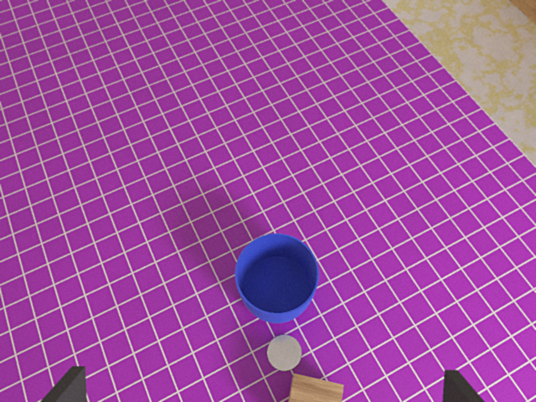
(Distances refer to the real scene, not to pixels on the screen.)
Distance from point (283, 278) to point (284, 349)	4.6 cm
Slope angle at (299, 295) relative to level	0 deg
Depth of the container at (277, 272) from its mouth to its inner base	3.6 cm
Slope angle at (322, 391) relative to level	0 deg
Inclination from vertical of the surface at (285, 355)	90 deg
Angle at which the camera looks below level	64 deg
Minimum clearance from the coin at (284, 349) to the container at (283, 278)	0.7 cm
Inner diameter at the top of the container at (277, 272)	4.8 cm
